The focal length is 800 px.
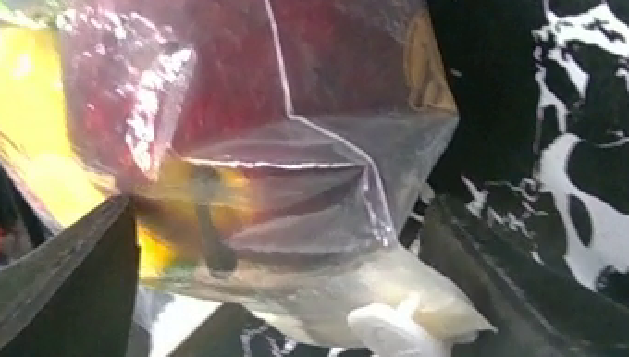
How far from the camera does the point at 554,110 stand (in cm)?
16.1

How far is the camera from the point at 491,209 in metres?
0.179

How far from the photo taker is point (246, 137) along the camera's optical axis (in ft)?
0.422

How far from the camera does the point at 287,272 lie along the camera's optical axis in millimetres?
137

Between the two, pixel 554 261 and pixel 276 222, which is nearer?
pixel 276 222

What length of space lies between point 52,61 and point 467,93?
89 mm

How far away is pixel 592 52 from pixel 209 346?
19.5cm

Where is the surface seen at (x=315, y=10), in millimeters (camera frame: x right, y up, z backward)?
(0, 29, -135)

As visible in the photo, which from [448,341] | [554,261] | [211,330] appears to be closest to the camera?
[448,341]

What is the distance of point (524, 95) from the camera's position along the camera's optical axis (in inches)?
6.54

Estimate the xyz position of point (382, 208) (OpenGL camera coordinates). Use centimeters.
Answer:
(1.1, -0.5, -13.5)

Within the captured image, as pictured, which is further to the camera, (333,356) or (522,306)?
(333,356)

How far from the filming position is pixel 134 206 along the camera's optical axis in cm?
14.0

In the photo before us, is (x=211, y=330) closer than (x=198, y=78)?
No

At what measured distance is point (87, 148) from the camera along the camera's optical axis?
141 millimetres

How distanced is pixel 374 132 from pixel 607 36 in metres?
0.050

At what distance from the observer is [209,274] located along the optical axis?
0.144m

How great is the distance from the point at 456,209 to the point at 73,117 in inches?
2.69

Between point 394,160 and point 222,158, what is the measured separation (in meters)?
0.029

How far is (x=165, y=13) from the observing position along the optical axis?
130 mm

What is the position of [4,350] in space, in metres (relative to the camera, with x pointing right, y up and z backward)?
(-0.031, -0.017, -0.080)

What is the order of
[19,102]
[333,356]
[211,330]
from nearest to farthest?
1. [19,102]
2. [333,356]
3. [211,330]

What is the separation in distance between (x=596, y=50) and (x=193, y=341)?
20.9cm
